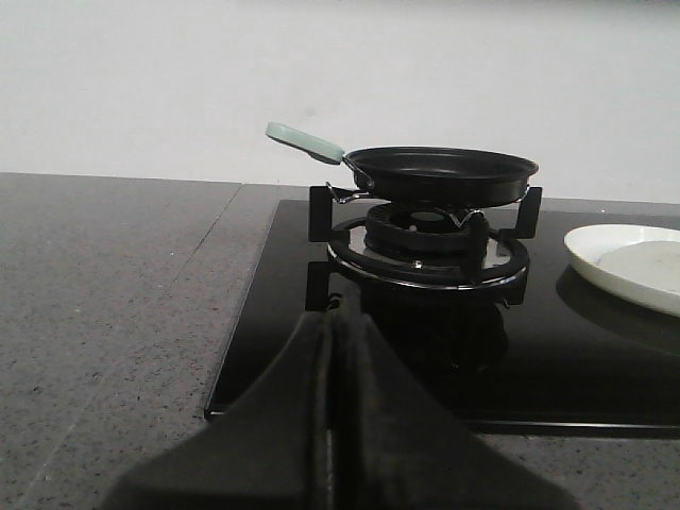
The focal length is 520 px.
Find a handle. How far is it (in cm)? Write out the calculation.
Position in the image: (324, 151)
Opposite edges: (266, 128), (341, 158)
Apparent size = √((341 - 266)² + (158 - 128)²) = 81 px
Actual size ≈ 5.8 cm
Depth = focal length × actual size / apparent size = 520 × 5.8 / 81 = 37.2 cm
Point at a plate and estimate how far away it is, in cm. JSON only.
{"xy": [631, 260], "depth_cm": 46.8}
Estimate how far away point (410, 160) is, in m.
0.506
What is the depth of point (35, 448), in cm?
22.7
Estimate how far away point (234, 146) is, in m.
0.709
